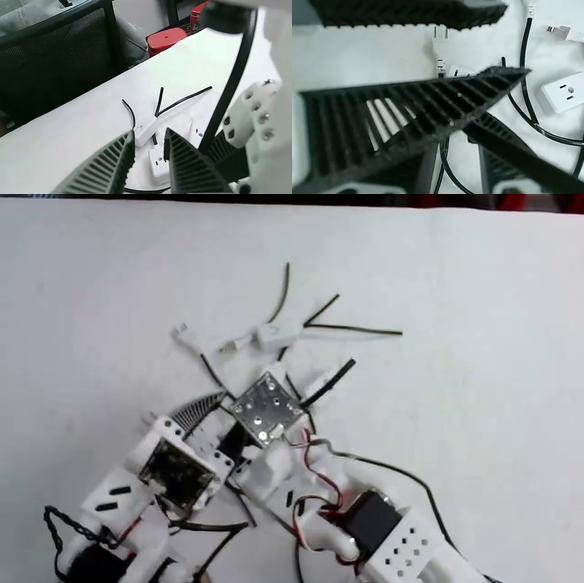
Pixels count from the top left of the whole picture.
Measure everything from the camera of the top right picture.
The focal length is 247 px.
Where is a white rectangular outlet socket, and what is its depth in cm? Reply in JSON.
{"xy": [567, 91], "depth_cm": 22.7}
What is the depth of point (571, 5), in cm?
30.2
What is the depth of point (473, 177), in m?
0.220
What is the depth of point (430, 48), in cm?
28.4
